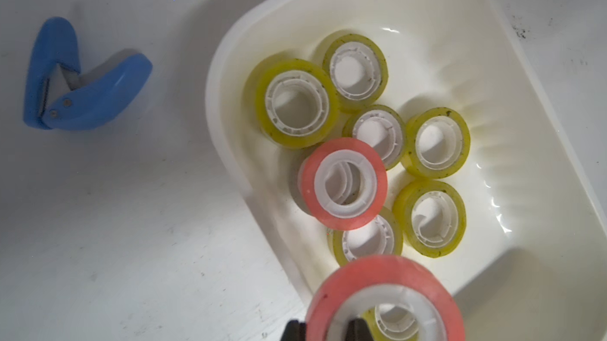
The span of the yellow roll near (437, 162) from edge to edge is 4.6 cm.
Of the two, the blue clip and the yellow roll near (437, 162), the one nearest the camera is the blue clip.
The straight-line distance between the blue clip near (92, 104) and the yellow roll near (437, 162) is 22.0 cm.
